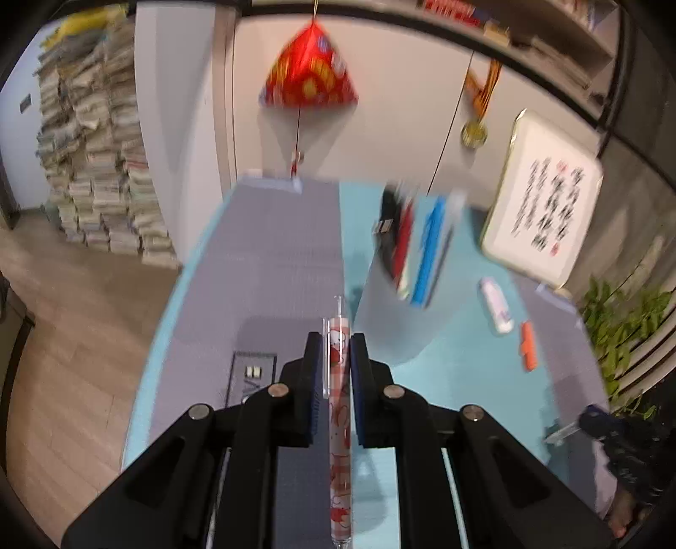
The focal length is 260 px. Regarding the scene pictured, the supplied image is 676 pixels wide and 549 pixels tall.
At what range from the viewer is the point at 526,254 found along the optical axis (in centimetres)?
32.5

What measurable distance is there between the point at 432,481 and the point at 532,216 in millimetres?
401

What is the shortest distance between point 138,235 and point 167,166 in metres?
0.479

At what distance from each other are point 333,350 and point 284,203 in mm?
287

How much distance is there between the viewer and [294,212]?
1.145 ft

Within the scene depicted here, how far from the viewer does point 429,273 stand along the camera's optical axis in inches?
7.68

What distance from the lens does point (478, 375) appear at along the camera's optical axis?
221mm

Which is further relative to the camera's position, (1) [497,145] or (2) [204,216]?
(2) [204,216]

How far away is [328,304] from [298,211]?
0.157 metres

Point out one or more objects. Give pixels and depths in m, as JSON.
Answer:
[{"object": "red-and-white patterned pen", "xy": [339, 406], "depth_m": 0.109}]

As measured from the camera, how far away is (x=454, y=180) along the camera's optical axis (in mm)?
608

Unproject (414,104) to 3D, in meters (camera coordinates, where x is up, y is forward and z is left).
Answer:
(0.385, 0.471, -0.168)

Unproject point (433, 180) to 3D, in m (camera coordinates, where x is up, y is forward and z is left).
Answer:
(0.249, 0.618, -0.246)

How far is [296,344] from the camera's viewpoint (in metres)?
0.222

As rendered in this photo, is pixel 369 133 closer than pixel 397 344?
No

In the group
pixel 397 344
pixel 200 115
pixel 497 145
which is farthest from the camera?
pixel 497 145

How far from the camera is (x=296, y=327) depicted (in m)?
0.234

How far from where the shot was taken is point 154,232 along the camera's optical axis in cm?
79.3
